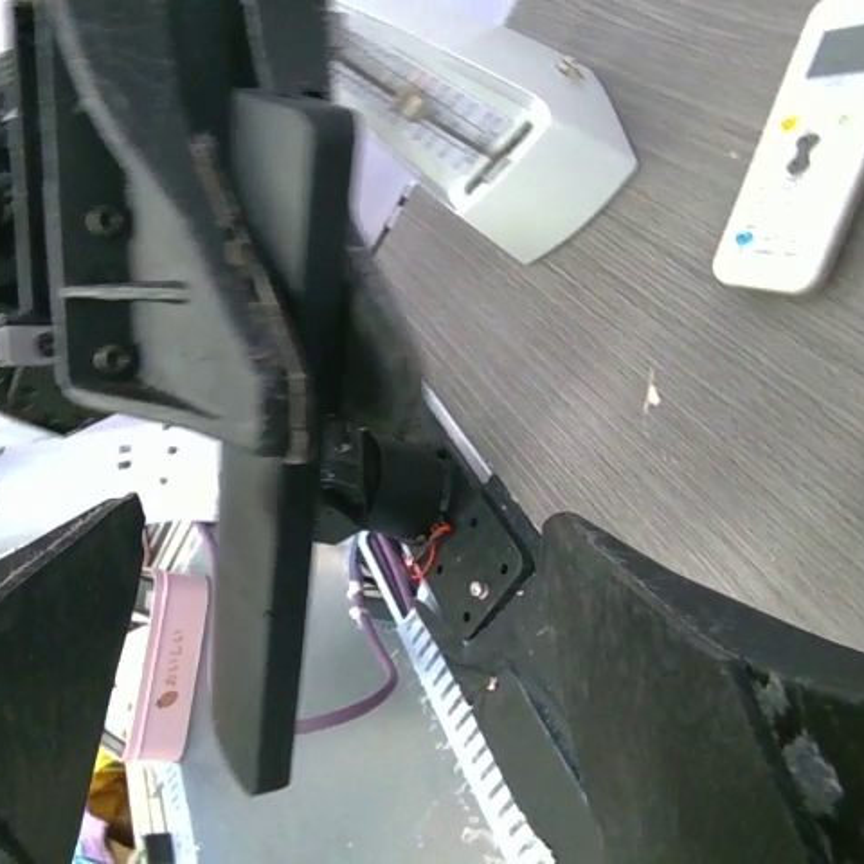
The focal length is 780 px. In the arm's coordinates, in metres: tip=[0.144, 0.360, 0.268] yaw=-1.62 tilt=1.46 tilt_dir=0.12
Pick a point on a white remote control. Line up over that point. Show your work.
White remote control: pixel (861, 45)
Where the gripper would land: (337, 522)
Gap right in the image ≈ 0.064 m
Gap up in the image ≈ 0.239 m
Image right, in the arm's axes = (cos(yaw), sin(yaw)) = (cos(-1.62), sin(-1.62)) = (-0.049, -0.999)
Image up, in the arm's axes = (-sin(yaw), cos(yaw)) = (0.999, -0.049)
Move = gap right * image right + gap up * image up = 0.064 * (-0.049, -0.999) + 0.239 * (0.999, -0.049) = (0.236, -0.076) m
Target = tip + move = (0.144, 0.360) + (0.236, -0.076) = (0.380, 0.284) m
Distance to move = sqrt(0.236^2 + (-0.076)^2) = 0.248 m
Lined up to begin with (within 0.02 m)? 0.248 >= 0.02, so no
